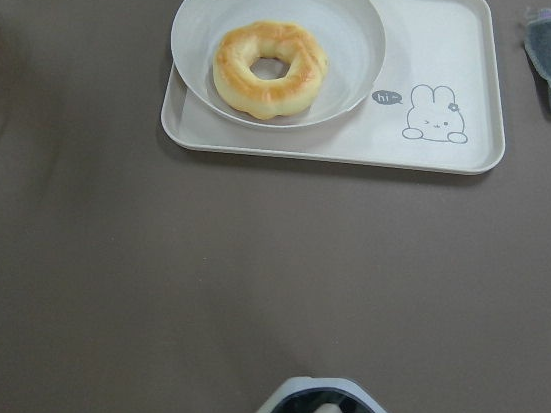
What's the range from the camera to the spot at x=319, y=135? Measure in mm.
423 mm
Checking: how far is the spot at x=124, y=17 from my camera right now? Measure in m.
0.481 m
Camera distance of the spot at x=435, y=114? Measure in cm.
43.5 cm
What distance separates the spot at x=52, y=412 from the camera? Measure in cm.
33.0 cm
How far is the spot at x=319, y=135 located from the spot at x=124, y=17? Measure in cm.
23.8 cm
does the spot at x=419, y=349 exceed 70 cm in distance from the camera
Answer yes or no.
No
